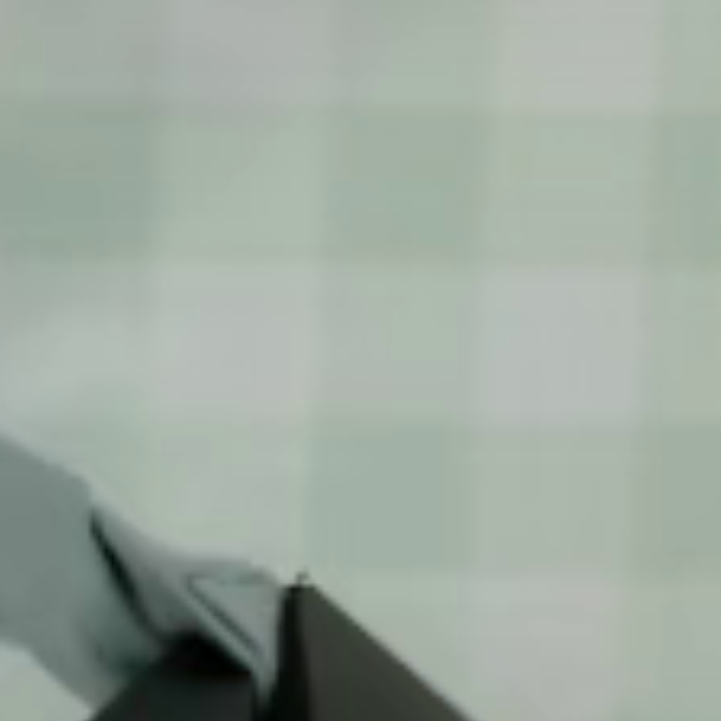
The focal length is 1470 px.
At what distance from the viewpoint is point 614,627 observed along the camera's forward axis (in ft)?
1.246

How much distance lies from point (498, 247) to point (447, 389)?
3.7cm

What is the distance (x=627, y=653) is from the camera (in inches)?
15.00

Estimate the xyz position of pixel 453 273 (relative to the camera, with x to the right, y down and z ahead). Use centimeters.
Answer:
(2.3, -2.1, 36.5)

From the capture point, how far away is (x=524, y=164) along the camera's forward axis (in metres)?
0.364

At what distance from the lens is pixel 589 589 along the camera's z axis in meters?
0.378

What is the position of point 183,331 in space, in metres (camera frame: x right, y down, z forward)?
(-0.043, -0.007, 0.356)

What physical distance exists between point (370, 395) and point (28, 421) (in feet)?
0.273

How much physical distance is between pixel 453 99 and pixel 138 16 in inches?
3.09

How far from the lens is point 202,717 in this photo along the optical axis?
0.150 meters

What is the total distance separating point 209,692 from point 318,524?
8.27 inches

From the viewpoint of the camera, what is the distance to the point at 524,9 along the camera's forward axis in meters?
0.360

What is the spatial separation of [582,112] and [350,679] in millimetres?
231

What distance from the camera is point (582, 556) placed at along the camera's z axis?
0.376m

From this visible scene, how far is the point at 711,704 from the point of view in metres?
0.387

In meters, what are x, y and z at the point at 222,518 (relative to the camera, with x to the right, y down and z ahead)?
(-0.034, 0.039, 0.362)

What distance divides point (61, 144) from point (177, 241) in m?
0.036

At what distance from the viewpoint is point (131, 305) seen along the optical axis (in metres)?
0.353
